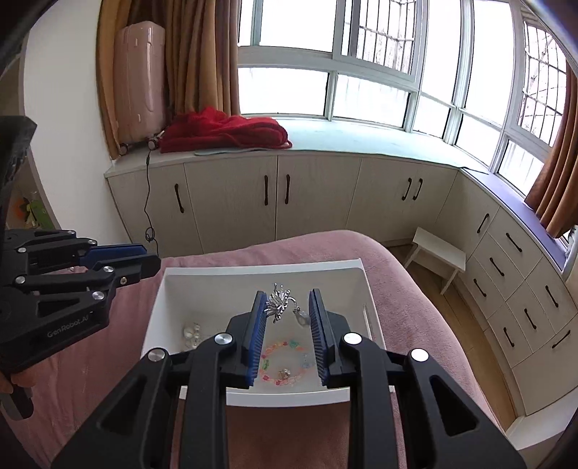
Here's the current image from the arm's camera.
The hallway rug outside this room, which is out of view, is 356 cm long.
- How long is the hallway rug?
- The hallway rug is 356 cm long.
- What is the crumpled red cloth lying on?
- It is lying on the counter above the cabinets, by the window.
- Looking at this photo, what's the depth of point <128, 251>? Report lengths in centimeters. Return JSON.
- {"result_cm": 14.1}
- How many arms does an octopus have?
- Eight arms
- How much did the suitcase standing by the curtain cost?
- I can't tell from the photo.
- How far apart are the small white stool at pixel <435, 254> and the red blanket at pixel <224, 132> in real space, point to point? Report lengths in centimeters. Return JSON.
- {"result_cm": 114.1}
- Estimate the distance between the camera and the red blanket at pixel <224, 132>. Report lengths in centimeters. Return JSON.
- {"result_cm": 74.0}
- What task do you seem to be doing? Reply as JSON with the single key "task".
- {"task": "picking up or putting down jewellery in a white bin"}
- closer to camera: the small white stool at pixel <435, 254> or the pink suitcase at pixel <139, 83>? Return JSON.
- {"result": "pink suitcase"}
